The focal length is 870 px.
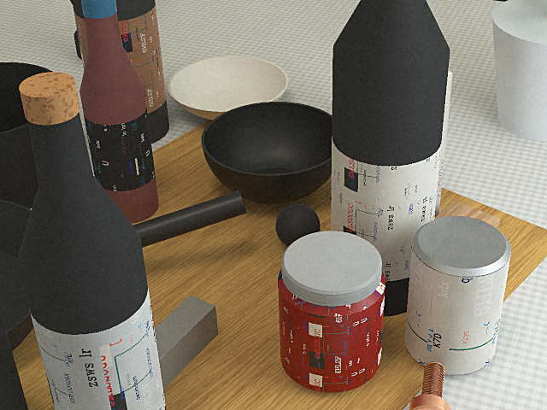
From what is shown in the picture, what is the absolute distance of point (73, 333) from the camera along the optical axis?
534 mm

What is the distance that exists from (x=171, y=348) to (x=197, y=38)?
660mm

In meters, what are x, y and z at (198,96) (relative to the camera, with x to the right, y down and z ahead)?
(-0.093, -0.134, 1.087)

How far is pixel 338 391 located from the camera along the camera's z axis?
68.0cm

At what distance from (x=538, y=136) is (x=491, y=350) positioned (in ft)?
1.21

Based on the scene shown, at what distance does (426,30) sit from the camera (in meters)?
0.63

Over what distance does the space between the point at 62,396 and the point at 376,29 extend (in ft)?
1.09

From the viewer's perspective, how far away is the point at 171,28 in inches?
50.25

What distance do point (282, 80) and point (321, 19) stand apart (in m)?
0.26

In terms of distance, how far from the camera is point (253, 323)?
0.76 m

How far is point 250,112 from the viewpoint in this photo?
3.127 feet

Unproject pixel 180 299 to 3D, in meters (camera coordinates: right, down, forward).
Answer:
(-0.083, 0.085, 0.785)

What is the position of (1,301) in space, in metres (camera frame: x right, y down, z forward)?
(-0.244, 0.086, 0.785)

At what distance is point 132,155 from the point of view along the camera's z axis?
0.84 metres

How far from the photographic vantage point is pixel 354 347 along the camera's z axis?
65.7 cm

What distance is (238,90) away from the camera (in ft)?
3.62
